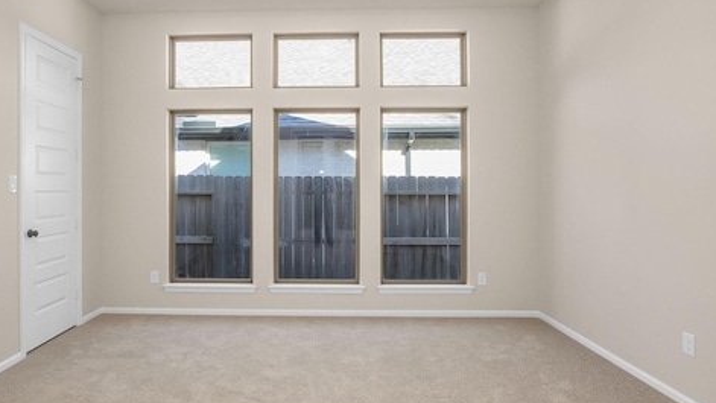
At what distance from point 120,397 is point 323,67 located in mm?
3307

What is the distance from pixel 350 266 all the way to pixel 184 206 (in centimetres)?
178

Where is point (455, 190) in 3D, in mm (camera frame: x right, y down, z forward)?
(942, -103, 4640)

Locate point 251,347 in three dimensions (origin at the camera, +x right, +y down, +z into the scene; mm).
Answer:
(-829, 1128, 3421)

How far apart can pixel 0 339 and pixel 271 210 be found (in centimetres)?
234

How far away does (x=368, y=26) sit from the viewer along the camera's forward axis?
4.39 meters

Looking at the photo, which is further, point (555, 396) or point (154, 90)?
point (154, 90)

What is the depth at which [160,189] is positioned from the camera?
4.23 metres

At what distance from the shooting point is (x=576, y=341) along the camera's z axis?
3.84 m

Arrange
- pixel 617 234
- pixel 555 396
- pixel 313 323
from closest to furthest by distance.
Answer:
pixel 555 396
pixel 617 234
pixel 313 323

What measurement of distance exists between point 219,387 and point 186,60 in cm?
316

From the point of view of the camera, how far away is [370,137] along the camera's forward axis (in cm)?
443

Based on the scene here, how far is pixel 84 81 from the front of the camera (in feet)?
12.8

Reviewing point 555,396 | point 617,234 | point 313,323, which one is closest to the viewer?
point 555,396

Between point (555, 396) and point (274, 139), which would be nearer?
point (555, 396)

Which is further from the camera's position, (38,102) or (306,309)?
(306,309)

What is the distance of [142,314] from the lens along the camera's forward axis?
420cm

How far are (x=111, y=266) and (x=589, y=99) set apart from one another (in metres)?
4.44

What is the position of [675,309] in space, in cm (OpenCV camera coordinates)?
(184, 63, 287)

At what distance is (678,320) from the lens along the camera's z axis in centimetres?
285

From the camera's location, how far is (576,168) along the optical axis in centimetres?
390

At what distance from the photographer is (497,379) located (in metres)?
3.00

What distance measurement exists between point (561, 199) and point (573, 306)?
90cm
